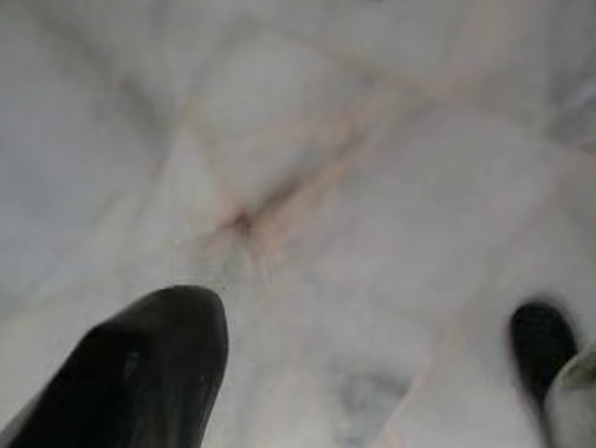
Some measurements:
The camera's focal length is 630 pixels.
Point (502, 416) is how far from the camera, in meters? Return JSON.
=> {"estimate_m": 0.613}
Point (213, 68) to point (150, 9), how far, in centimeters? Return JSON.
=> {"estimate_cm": 14.1}
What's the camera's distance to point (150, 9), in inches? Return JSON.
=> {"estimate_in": 33.9}
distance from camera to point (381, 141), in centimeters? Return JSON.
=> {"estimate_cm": 69.0}
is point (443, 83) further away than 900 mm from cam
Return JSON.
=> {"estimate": false}
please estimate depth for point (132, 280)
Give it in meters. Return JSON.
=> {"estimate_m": 0.777}
